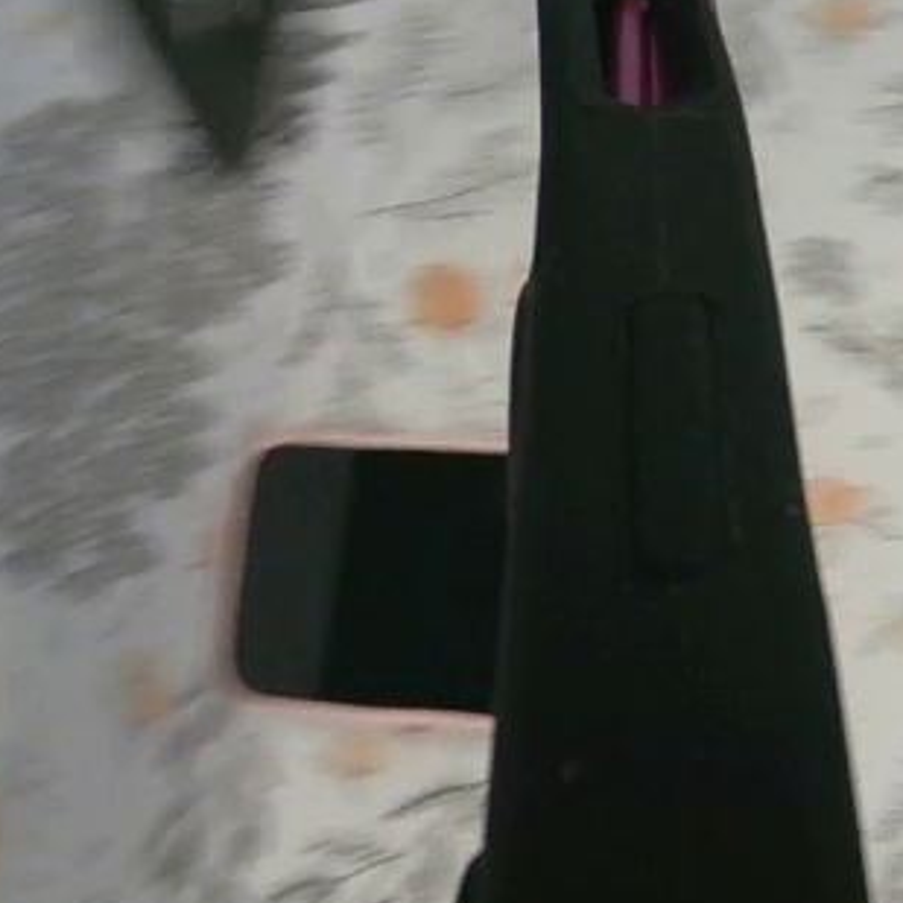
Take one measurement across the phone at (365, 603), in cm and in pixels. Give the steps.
Actual size ~ 7.1 cm
Endpoints: (360, 707), (375, 442)
Apparent size = sqrt((375 - 360)**2 + (707 - 442)**2) = 265 px
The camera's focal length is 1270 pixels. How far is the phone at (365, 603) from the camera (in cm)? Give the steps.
Distance from the camera = focal length * actual size / apparent size = 1270 * 7.1 / 265 = 34.0 cm
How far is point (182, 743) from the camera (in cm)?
34.6
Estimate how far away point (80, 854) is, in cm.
34.5
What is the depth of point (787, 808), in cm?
5.1
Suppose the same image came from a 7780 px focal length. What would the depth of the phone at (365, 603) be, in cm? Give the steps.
Distance from the camera = focal length * actual size / apparent size = 7780 * 7.1 / 265 = 208.4 cm
